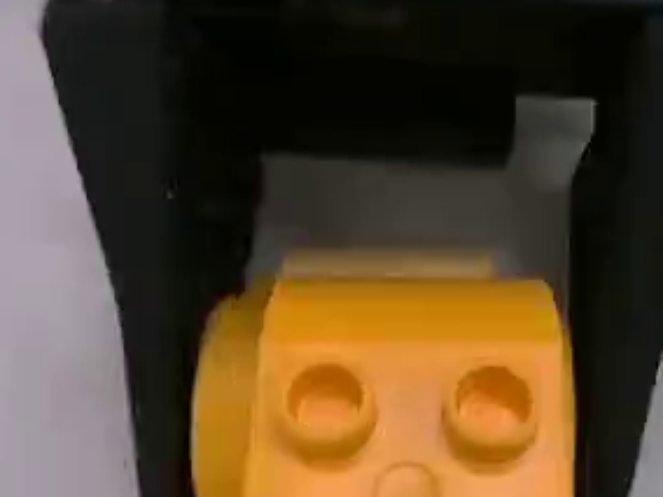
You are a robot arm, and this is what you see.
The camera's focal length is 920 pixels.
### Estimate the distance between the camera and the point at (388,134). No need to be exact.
0.18 metres

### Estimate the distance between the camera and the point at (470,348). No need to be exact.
0.10 metres

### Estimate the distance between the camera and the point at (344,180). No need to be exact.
0.20 metres

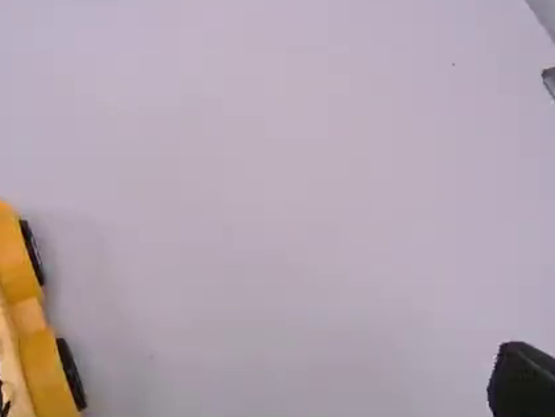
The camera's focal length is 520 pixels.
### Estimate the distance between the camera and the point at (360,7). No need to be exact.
0.31 metres

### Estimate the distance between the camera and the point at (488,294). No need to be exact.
0.26 metres

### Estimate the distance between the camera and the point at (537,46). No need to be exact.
0.34 metres

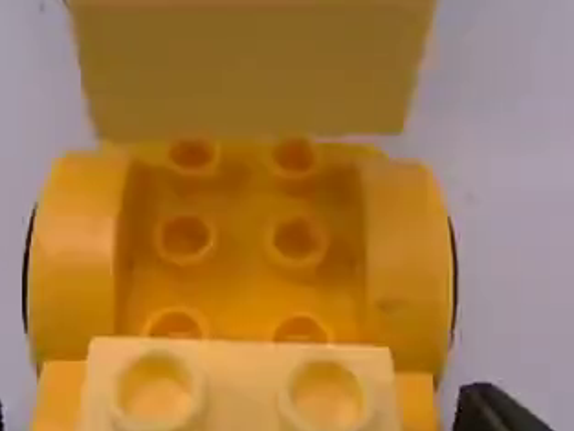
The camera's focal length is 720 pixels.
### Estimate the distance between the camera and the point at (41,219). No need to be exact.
0.09 metres

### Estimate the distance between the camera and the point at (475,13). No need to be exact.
0.18 metres

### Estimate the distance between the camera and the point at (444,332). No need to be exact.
0.10 metres

